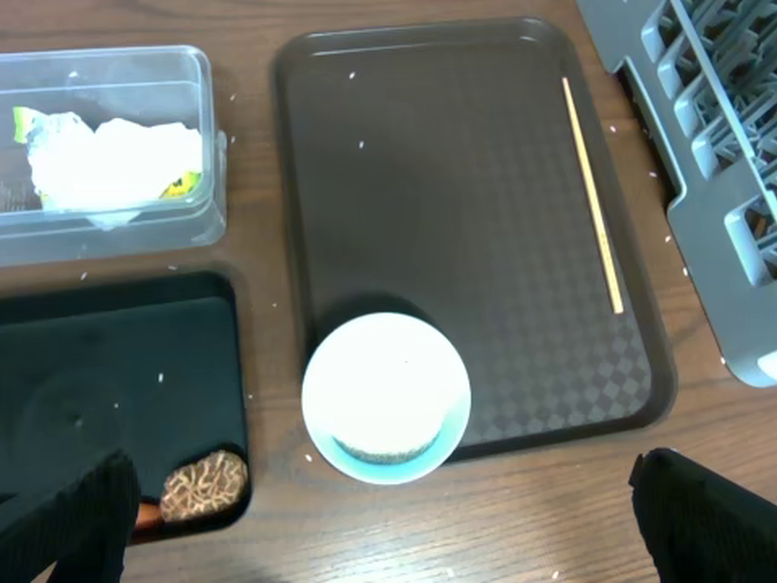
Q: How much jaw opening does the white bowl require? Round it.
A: I'd estimate 12 cm.
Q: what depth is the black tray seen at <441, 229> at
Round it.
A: Approximately 47 cm.
